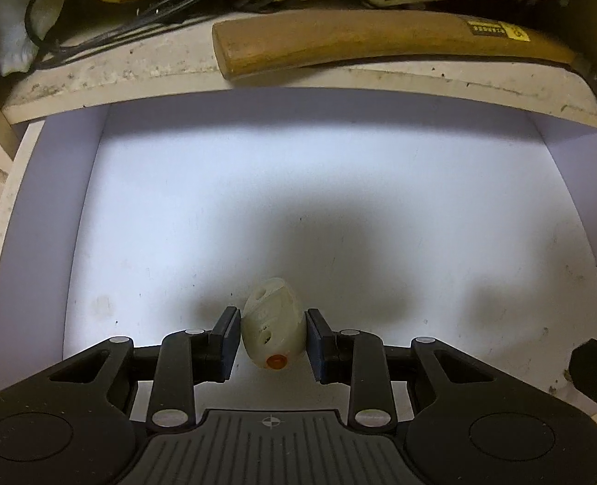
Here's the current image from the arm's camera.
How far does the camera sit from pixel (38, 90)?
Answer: approximately 5.1 inches
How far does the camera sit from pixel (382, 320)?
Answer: approximately 7.4 inches
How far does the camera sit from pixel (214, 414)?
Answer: approximately 2.4 inches
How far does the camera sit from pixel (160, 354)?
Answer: approximately 3.4 inches
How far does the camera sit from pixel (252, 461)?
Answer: approximately 1.9 inches
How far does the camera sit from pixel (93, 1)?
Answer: approximately 5.8 inches
